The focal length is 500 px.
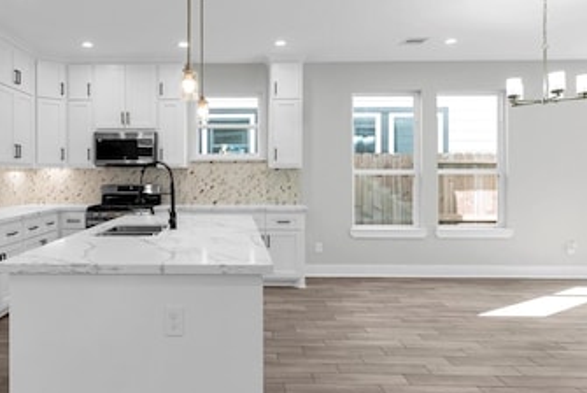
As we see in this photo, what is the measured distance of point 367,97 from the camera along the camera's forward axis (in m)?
6.47

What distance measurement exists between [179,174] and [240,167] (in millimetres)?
765

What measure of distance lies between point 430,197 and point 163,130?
132 inches

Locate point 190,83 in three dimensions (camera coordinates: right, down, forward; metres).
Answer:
(-0.59, -0.64, 2.77)

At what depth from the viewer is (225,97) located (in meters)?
6.16

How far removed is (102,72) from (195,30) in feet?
5.64

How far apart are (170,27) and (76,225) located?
2.38 meters

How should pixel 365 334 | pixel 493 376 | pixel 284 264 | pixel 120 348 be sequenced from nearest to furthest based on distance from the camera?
pixel 120 348
pixel 493 376
pixel 365 334
pixel 284 264

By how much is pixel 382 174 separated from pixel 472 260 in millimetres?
1473

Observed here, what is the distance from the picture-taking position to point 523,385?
3.32 meters

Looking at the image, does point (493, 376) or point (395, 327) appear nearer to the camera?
point (493, 376)

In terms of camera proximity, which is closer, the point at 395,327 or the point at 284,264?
the point at 395,327

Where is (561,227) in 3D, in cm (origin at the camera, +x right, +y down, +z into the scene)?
(317, 35, 665)

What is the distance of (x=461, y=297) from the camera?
5492 millimetres

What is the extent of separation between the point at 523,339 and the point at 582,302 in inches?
63.8

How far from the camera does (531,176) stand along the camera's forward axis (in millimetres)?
6601

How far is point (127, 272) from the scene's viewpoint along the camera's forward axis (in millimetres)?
1964

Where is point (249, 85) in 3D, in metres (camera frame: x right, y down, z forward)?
(-0.57, -1.38, 6.14)

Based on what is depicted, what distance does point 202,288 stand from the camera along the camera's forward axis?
2026mm

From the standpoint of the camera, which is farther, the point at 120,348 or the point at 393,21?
the point at 393,21

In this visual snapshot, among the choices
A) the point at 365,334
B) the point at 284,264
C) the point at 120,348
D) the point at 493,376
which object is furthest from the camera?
the point at 284,264

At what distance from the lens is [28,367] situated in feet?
6.39

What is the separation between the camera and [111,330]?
198 cm
